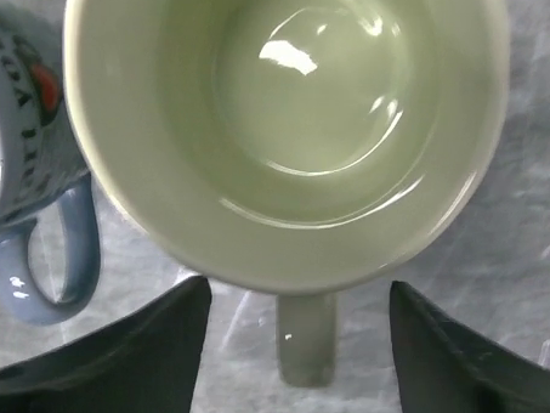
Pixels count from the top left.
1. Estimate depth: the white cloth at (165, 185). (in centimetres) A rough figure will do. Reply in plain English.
I can't tell, because I don't see any white cloth.
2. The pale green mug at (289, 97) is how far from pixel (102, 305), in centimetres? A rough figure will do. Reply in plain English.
That's roughly 12cm.
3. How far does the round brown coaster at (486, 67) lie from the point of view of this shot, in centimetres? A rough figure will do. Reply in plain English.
I don't see the round brown coaster anywhere in the frame.
